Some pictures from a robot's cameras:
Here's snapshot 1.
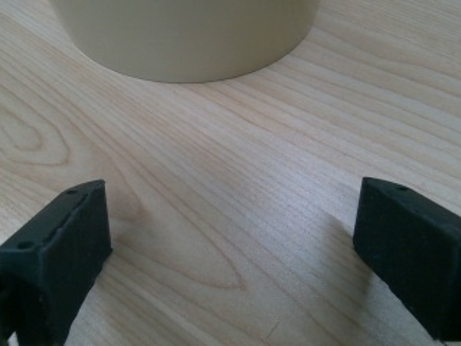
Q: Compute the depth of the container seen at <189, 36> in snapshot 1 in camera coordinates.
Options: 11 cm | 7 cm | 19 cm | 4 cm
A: 11 cm
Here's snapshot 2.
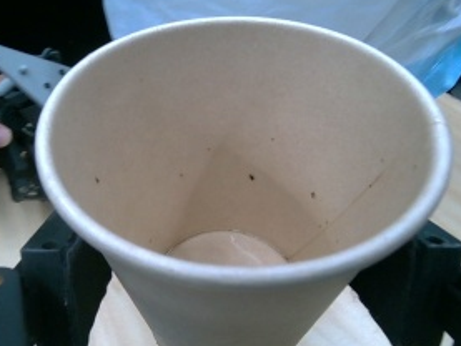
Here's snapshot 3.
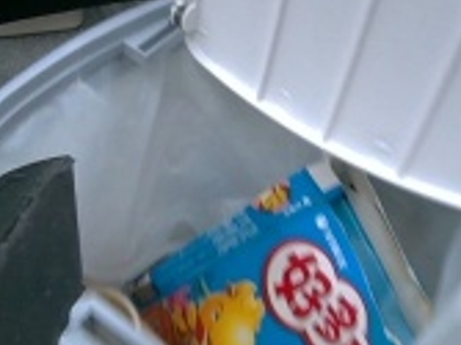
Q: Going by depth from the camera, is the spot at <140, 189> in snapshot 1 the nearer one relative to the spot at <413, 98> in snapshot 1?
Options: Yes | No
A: Yes
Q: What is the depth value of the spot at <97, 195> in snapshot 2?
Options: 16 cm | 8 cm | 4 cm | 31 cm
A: 8 cm
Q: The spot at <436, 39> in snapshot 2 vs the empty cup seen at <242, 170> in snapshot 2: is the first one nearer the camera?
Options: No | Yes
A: No
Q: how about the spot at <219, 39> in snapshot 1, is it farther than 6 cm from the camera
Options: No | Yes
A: Yes
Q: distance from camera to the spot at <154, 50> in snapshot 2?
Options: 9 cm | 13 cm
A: 9 cm
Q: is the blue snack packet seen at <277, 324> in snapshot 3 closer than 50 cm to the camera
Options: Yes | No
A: Yes
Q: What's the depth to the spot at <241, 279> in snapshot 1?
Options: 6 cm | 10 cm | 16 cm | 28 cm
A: 10 cm
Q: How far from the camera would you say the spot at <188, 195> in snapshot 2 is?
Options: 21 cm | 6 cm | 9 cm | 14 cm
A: 14 cm
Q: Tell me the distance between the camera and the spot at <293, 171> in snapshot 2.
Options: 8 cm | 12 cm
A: 12 cm
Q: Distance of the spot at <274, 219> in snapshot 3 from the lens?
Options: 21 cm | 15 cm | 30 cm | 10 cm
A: 30 cm
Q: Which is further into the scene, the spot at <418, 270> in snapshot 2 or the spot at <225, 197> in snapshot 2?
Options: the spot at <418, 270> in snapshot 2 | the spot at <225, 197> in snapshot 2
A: the spot at <225, 197> in snapshot 2
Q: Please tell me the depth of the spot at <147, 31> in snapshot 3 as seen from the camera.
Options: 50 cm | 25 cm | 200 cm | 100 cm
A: 25 cm
